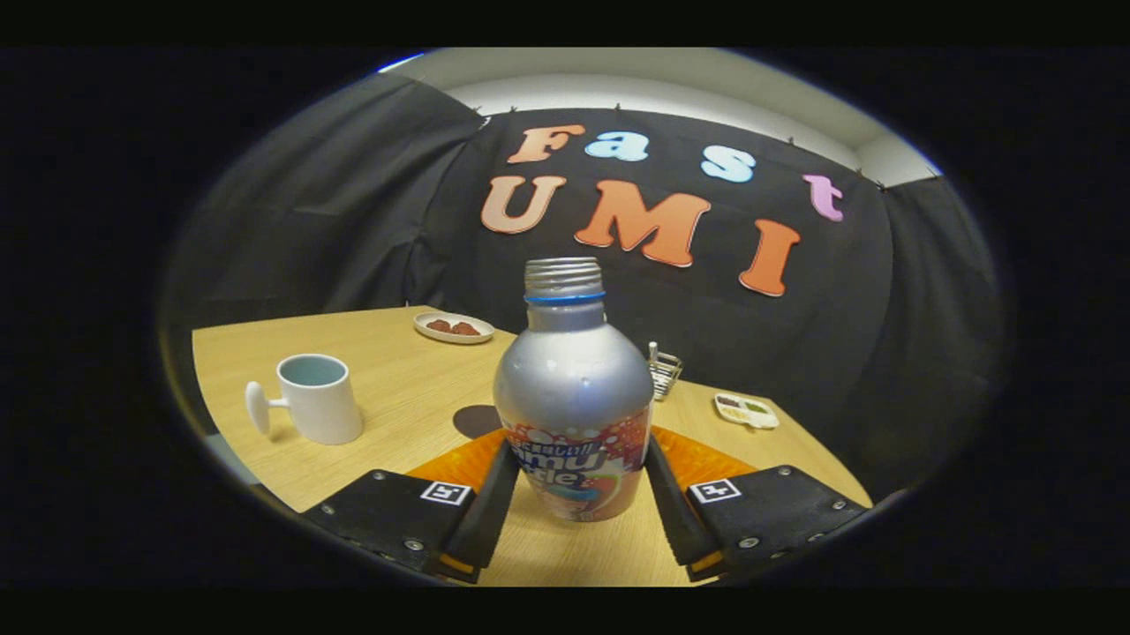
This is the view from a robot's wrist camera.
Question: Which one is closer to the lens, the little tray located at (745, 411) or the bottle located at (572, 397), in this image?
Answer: the bottle

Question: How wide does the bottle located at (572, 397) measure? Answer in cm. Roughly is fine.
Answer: 6 centimeters

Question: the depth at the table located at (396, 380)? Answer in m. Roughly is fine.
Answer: 0.40 meters

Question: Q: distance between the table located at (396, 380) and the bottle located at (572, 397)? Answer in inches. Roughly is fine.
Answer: 17 inches

